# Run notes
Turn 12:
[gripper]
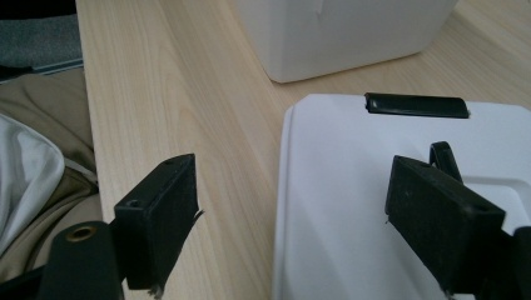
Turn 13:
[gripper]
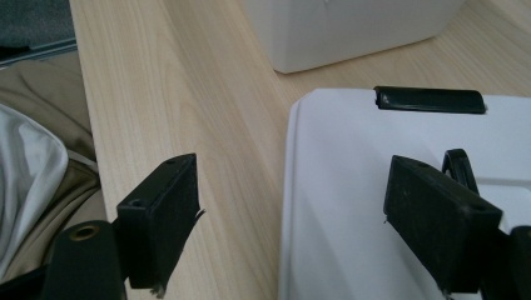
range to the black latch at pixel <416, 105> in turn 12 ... 18.4 centimeters
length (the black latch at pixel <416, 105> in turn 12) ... 6.8 centimeters
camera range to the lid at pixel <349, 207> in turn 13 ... 14.8 centimeters
